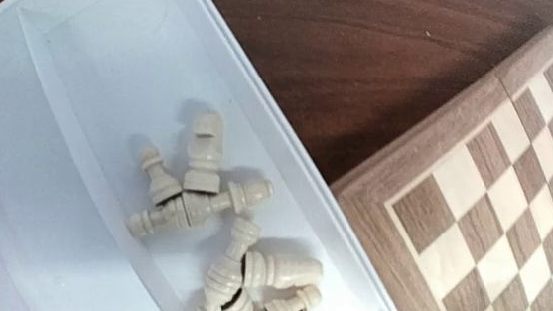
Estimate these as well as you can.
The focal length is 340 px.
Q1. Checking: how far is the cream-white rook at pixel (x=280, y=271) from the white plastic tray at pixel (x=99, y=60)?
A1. ~14.4 cm

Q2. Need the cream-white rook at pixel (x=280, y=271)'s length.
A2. Estimated 3.6 cm.

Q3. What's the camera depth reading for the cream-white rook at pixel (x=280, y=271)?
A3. Its depth is about 15.1 cm.

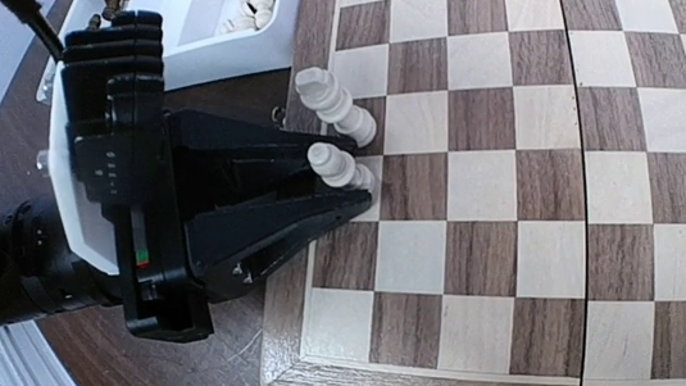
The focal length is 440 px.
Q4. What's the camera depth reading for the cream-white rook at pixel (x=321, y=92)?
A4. Its depth is about 15.7 cm.

